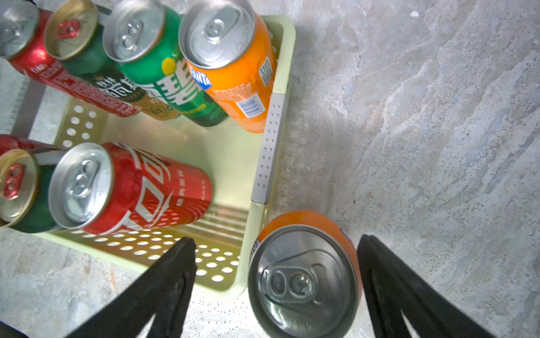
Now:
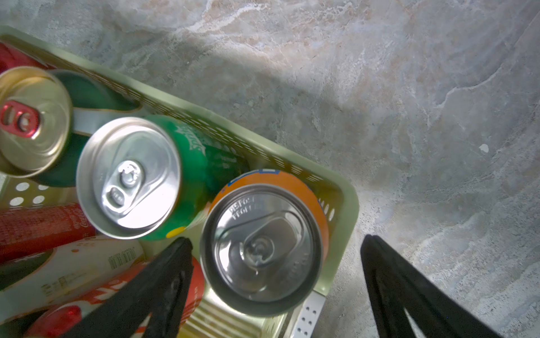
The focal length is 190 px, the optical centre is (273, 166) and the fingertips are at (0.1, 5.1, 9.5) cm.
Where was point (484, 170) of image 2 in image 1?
[420, 29]
